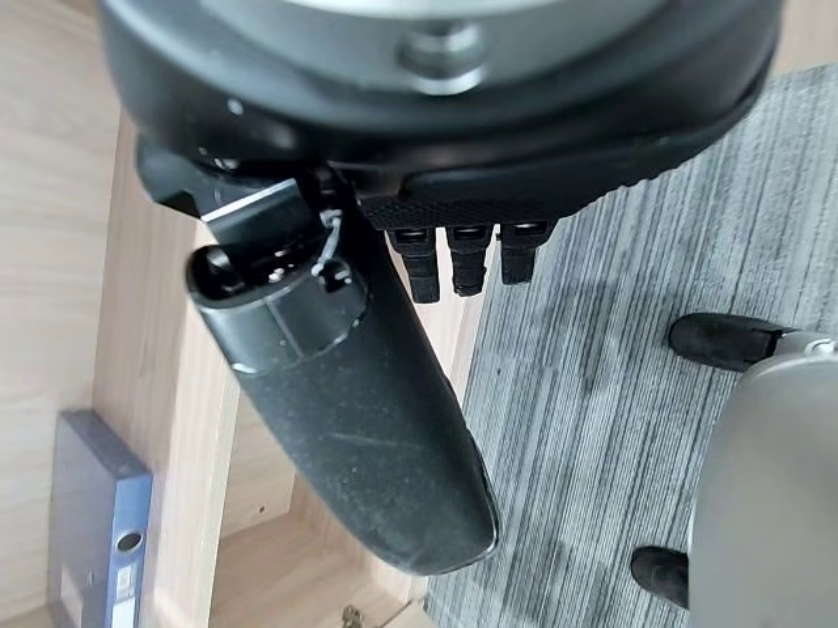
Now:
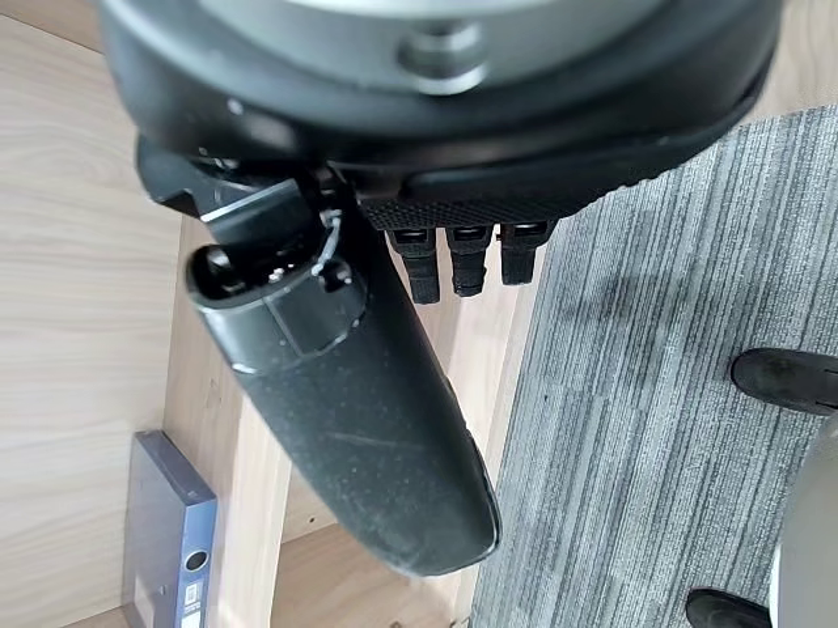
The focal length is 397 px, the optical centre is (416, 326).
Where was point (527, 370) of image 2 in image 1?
[481, 347]
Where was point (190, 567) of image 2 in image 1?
[122, 548]
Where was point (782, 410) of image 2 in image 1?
[714, 370]
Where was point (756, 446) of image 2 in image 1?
[691, 407]
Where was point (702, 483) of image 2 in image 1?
[643, 444]
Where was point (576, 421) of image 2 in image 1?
[528, 393]
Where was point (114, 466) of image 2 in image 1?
[35, 448]
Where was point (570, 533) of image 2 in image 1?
[522, 502]
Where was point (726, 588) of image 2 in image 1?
[666, 544]
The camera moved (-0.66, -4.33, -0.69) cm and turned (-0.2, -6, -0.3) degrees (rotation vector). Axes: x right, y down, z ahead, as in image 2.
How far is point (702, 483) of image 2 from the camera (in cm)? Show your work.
Match in image 1: (643, 444)
Lens distortion: small
With the camera's turn undone = (643, 444) rotated by (0.2, 6, 0.3) degrees = (701, 452)
Parallax in y = 452 - 483 = -31 px
Pixels from centre = 452 - 326 = 126 px
Depth = (focal length · move down - pixels from centre · move ahead) / parallax = (397 · (-4.33) - 126 · (-0.69)) / (-31) = (-1719.01 - (-86.94)) / (-31) = -1632.07 / (-31) = 52.6 cm
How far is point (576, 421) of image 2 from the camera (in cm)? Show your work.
Match in image 1: (528, 393)
Lens distortion: small
With the camera's turn undone = (528, 393) rotated by (0.2, 6, 0.3) degrees = (574, 395)
Parallax in y = 395 - 421 = -26 px
Pixels from centre = 395 - 326 = 69 px
Depth = (focal length · move down - pixels from centre · move ahead) / parallax = (397 · (-4.33) - 69 · (-0.69)) / (-26) = (-1719.01 - (-47.61)) / (-26) = -1671.4 / (-26) = 64.3 cm
